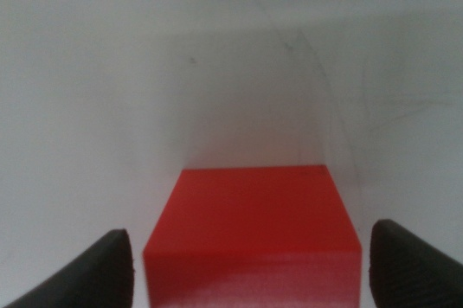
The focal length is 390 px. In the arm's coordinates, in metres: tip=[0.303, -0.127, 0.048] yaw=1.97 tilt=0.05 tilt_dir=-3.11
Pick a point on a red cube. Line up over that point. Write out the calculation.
Red cube: at (255, 229)
Where the gripper would land: (255, 258)
Error right in the image ≈ 0.000 m
Error up in the image ≈ 0.014 m
Image right, in the arm's axes = (cos(yaw), sin(yaw)) = (cos(1.97), sin(1.97)) = (-0.389, 0.921)
Image up, in the arm's axes = (-sin(yaw), cos(yaw)) = (-0.921, -0.389)
Move = error right · image right + error up · image up = 0.000 · (-0.389, 0.921) + 0.014 · (-0.921, -0.389) = (-0.013, -0.005) m
Target = tip + move = (0.303, -0.127) + (-0.013, -0.005) = (0.290, -0.132) m
Distance to move = √((-0.013)² + (-0.005)²) = 0.014 m
Lined up already (within 0.02 m)? 0.014 < 0.02, so yes
